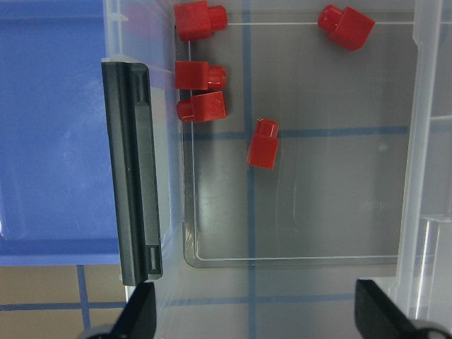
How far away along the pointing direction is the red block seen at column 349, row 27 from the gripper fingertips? ~8.9 in
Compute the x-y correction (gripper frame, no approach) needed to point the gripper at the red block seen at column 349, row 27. right 4.7 in, up 7.6 in
